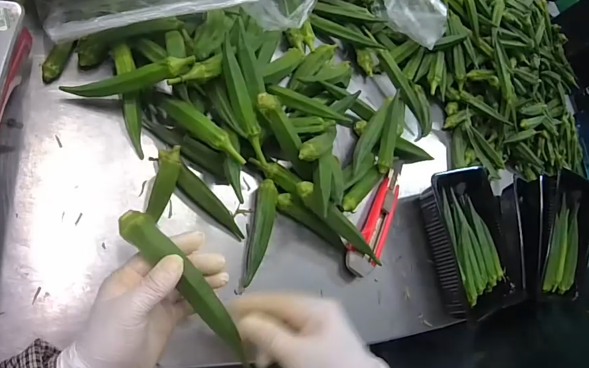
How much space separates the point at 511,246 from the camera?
59.7 centimetres

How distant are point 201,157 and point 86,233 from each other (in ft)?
0.421

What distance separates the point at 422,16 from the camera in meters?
0.556

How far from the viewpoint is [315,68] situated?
498 mm

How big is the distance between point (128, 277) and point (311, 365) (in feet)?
0.488

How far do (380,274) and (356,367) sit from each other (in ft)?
0.636

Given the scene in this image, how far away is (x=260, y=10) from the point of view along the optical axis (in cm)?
41.6

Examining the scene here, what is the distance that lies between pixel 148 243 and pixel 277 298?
0.103m

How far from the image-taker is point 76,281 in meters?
0.298

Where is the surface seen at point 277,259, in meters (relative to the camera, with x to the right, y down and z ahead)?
(-0.016, 0.075, 0.406)

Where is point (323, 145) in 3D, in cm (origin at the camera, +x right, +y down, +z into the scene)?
(3.0, -3.9, 41.2)

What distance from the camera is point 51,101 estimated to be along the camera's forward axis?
0.337 metres

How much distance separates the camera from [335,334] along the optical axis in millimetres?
278

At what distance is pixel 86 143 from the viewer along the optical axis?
0.338 m

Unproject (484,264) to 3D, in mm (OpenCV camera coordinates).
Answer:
(276, 110, 527)

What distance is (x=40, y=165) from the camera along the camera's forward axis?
0.311m
